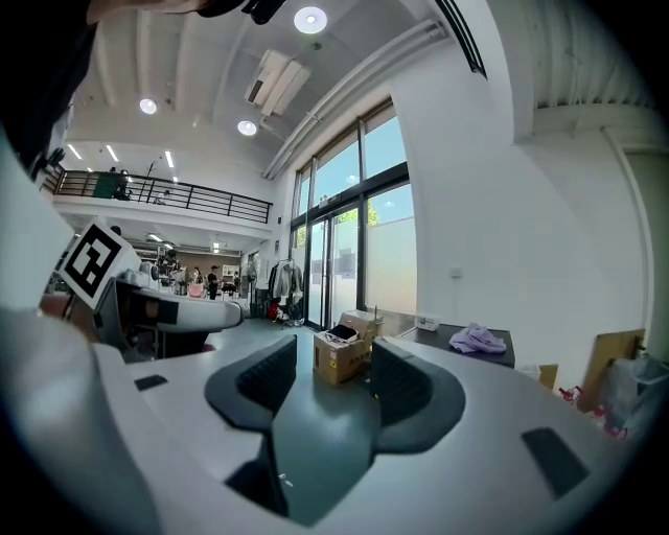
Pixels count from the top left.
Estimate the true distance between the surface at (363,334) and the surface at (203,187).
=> 499.2 cm
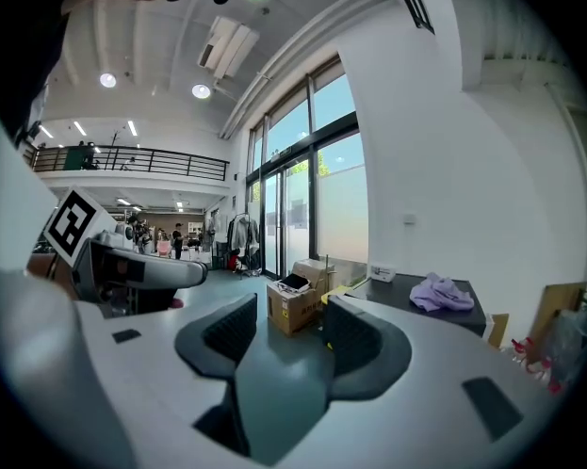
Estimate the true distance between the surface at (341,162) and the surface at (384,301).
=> 187.4 cm
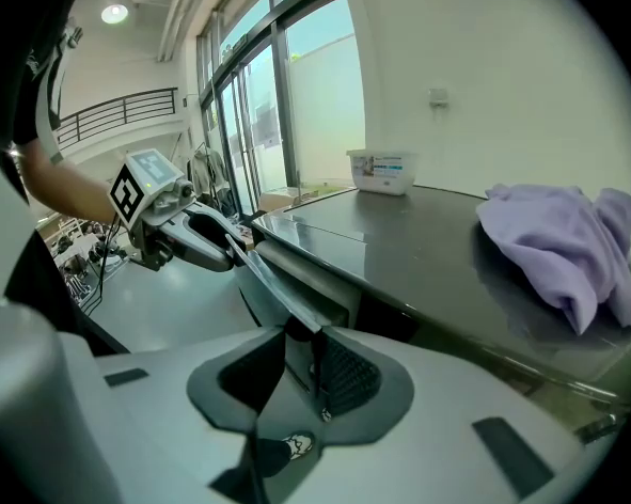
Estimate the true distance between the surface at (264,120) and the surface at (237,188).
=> 138.4 cm
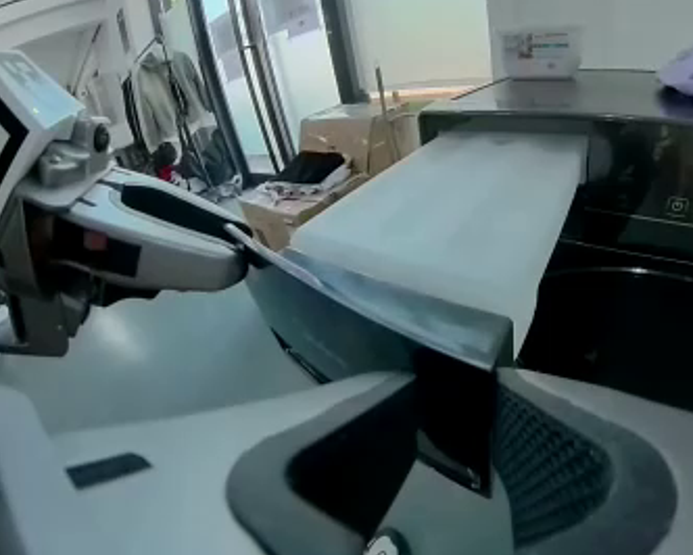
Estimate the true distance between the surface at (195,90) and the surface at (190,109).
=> 17.9 cm
